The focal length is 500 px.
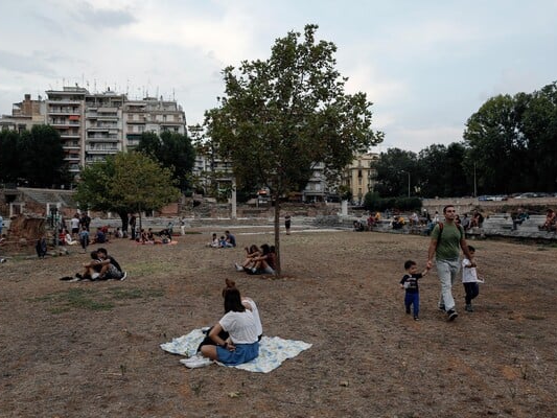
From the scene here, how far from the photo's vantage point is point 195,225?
58135 mm

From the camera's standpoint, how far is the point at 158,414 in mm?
4798

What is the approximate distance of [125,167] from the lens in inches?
1266

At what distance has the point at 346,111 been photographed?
43.9 feet

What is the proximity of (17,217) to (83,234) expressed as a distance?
329cm

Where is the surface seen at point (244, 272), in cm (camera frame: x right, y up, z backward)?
(-108, -197, -1554)

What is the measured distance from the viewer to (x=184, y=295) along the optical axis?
1154 cm

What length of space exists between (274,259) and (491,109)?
68.4 m

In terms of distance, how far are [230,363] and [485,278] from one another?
9.72 m

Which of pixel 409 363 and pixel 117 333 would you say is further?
pixel 117 333

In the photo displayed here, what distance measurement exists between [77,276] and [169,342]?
7858mm

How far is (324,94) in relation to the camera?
13.6 m

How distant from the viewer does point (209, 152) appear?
553 inches

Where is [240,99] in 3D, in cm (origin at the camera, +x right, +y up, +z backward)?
(-102, 297, -1354)

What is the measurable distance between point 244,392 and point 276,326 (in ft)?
9.90

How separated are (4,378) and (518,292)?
10385mm

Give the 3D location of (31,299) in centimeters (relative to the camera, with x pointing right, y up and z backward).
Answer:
(-560, -205, -1132)

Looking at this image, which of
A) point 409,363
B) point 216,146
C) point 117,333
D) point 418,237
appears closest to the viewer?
point 409,363

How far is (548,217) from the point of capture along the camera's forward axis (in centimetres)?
2456

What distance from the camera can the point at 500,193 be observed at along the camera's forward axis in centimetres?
7824

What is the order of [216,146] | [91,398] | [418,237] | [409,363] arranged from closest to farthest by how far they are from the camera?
[91,398] < [409,363] < [216,146] < [418,237]

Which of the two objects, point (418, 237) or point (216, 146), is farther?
point (418, 237)

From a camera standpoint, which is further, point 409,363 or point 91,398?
point 409,363
